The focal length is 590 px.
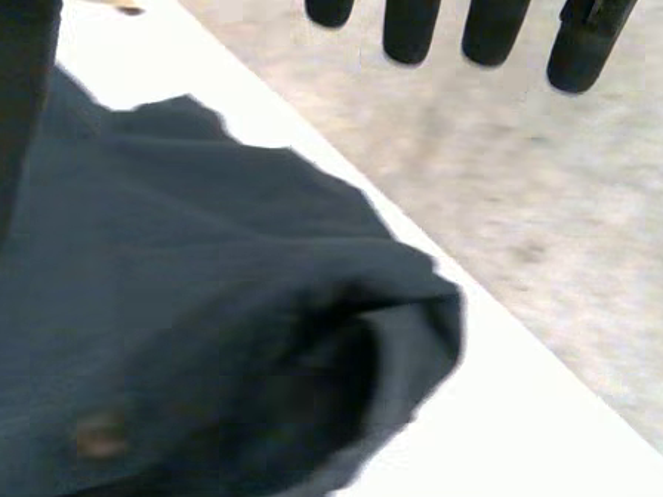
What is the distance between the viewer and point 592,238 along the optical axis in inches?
24.66

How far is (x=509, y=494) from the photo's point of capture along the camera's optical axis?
401mm

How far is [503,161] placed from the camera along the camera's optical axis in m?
0.658

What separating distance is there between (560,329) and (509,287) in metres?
0.070

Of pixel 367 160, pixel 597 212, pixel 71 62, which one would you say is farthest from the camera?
pixel 367 160

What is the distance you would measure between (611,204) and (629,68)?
13.6 cm

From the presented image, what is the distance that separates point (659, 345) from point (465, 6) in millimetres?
417

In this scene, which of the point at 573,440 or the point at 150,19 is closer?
the point at 573,440

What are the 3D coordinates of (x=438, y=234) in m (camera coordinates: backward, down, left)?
(-0.706, -0.017, -0.128)

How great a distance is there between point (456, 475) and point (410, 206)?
391 millimetres

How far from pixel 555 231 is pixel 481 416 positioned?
0.269 metres

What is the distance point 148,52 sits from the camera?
630 mm

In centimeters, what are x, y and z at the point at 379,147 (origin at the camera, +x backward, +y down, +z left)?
(-72.6, -12.5, -5.9)

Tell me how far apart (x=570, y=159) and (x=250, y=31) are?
17.49 inches

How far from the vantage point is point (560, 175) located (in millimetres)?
632

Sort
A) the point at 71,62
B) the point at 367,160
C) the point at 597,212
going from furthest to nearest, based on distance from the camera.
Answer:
the point at 367,160 > the point at 597,212 > the point at 71,62

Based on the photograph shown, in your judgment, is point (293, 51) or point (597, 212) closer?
point (597, 212)

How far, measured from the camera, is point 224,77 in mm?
720

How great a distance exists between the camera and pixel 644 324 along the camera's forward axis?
61.4cm

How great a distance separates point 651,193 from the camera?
1.949 ft

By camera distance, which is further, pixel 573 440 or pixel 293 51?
pixel 293 51

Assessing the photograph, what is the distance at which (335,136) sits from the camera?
75.3 centimetres

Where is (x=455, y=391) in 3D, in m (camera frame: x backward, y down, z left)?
(-0.464, 0.113, -0.097)
